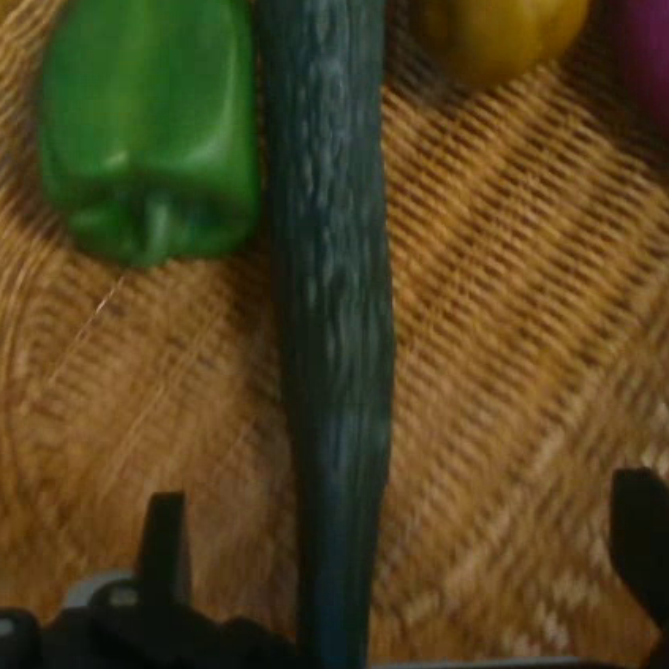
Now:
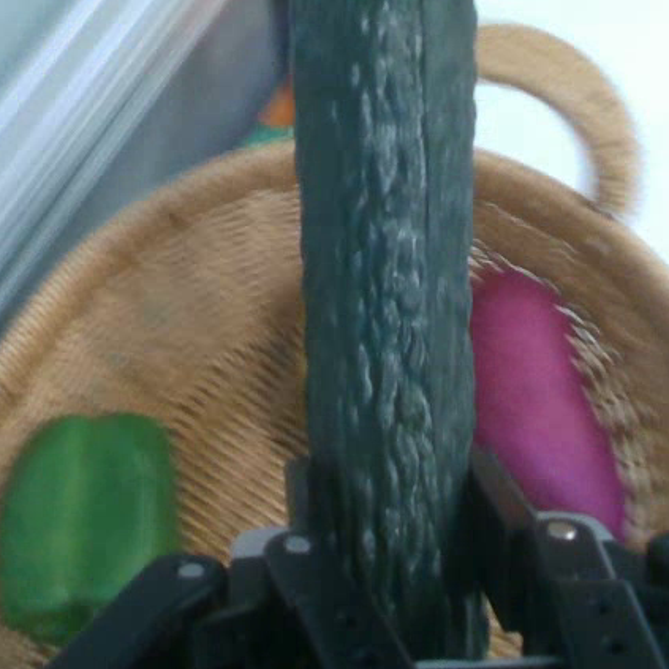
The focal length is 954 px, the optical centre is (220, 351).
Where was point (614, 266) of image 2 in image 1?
out of view
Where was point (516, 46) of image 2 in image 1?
out of view
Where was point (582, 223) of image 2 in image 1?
out of view
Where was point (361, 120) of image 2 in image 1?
out of view
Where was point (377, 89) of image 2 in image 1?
out of view
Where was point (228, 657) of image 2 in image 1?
moved
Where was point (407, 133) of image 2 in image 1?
out of view
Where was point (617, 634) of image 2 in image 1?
on the gripper
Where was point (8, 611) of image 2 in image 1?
[49, 172]
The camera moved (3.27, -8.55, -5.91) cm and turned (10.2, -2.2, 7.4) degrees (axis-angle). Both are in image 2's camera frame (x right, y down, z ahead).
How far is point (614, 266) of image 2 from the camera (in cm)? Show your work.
In image 1: out of view, so can't triangulate
Estimated depth: about 33.6 cm
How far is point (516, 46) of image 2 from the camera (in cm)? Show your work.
In image 1: out of view, so can't triangulate
Estimated depth: about 45.0 cm
